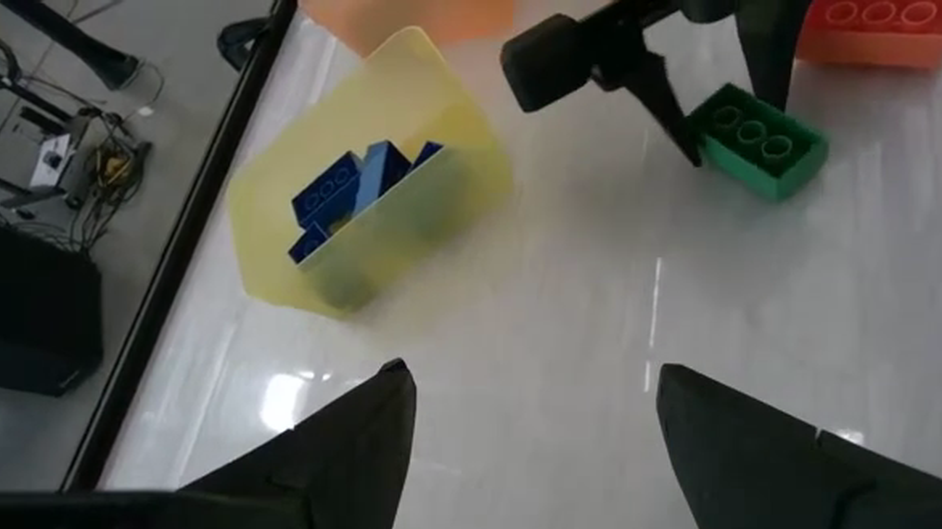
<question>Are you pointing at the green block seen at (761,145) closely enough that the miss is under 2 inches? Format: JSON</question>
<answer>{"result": false}</answer>
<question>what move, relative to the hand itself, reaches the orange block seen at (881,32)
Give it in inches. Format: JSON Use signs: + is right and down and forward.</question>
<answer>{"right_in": 6.8, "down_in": -3.5, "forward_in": 6.9}</answer>
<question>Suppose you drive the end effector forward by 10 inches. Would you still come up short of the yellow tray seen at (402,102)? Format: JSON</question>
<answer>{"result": true}</answer>
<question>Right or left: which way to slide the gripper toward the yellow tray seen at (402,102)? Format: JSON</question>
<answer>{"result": "left"}</answer>
